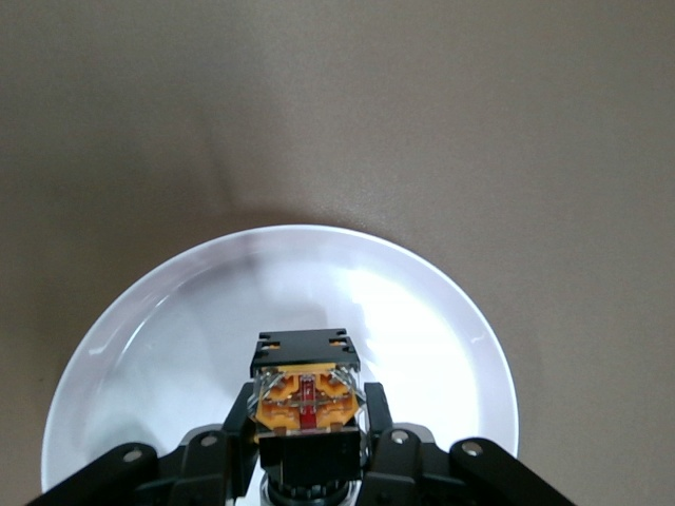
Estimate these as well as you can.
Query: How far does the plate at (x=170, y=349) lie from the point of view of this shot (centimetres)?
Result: 15.8 centimetres
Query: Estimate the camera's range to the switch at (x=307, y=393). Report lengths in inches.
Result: 4.9 inches
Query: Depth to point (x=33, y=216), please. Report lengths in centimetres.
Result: 14.9 centimetres
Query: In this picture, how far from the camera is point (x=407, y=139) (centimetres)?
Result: 16.9 centimetres
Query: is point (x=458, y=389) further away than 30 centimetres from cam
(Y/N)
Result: N
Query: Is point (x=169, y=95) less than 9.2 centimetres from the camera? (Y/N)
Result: N
